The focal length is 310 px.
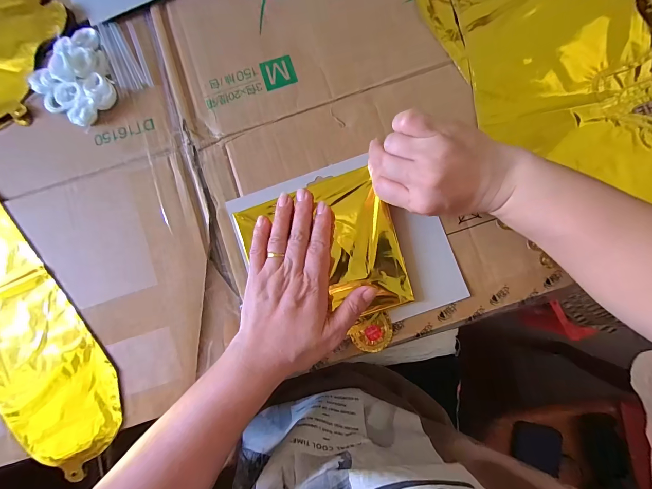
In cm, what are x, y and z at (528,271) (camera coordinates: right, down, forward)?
(19.1, 2.6, 29.6)

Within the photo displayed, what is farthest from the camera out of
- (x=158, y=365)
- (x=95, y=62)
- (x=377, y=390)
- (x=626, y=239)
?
(x=377, y=390)

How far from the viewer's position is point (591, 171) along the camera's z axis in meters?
0.303

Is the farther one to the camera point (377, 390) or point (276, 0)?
point (377, 390)

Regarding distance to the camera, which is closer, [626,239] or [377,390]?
[626,239]

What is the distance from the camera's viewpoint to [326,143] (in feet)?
1.041

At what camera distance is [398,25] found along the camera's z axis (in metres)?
0.325

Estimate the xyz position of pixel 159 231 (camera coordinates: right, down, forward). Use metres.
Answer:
(-0.167, -0.013, 0.314)

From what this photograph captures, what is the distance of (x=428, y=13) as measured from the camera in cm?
32.6

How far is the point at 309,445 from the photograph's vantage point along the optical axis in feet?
0.974

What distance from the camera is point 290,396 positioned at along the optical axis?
1.343 ft

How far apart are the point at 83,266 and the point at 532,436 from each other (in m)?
0.761

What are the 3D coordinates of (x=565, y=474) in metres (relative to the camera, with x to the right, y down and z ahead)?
(0.450, 0.433, 0.591)

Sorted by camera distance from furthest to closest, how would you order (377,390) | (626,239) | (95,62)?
1. (377,390)
2. (95,62)
3. (626,239)

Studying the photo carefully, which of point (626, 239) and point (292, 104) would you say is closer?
point (626, 239)

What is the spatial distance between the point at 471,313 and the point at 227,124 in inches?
12.10

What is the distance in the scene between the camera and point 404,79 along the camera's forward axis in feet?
1.041

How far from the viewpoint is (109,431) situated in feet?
0.969

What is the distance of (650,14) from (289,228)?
425 mm

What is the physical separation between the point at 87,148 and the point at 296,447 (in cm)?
36.7

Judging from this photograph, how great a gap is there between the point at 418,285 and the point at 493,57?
24.1cm

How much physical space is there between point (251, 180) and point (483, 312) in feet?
0.851

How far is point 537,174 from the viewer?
237mm
